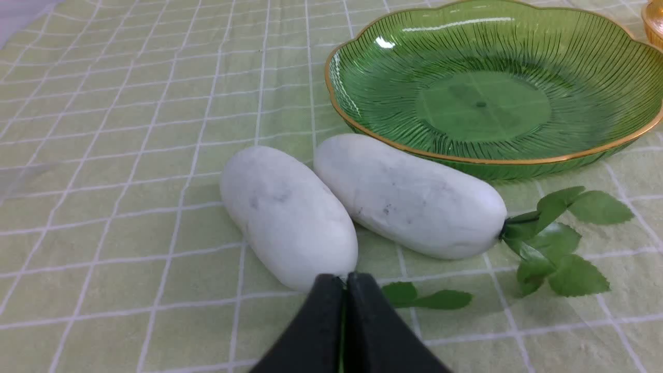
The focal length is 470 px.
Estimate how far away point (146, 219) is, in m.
0.319
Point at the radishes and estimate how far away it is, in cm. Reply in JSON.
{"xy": [288, 214], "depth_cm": 23.9}
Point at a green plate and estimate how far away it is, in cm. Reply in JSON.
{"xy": [492, 83], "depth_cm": 40.1}
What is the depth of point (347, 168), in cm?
26.7
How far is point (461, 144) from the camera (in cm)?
34.4
